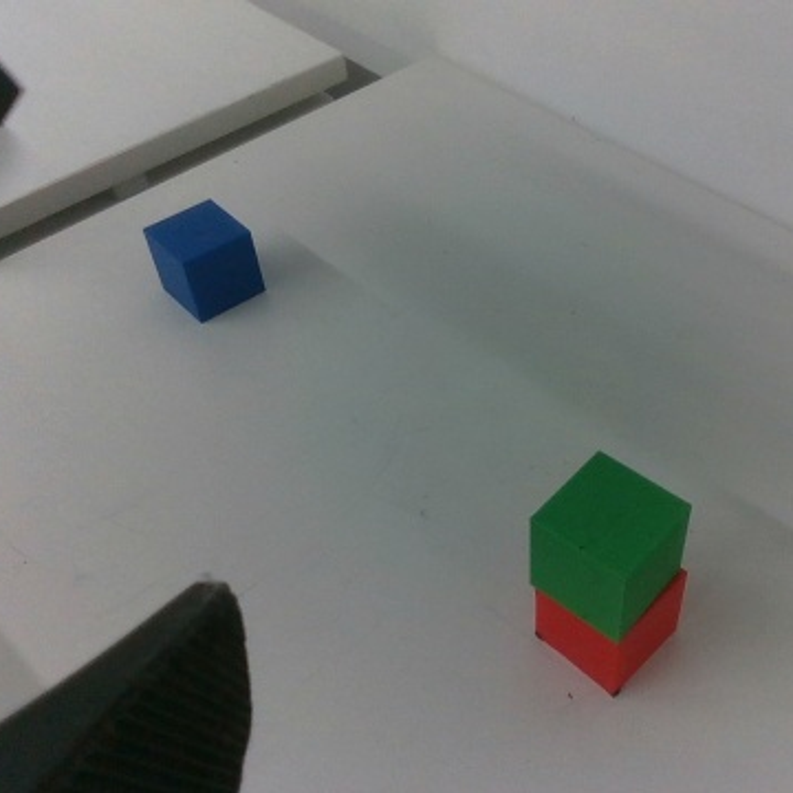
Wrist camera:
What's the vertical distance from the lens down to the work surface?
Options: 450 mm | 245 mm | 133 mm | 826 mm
450 mm
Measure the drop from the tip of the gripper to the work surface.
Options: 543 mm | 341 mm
341 mm
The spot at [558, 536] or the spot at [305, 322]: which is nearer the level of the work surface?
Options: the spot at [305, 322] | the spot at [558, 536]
the spot at [305, 322]
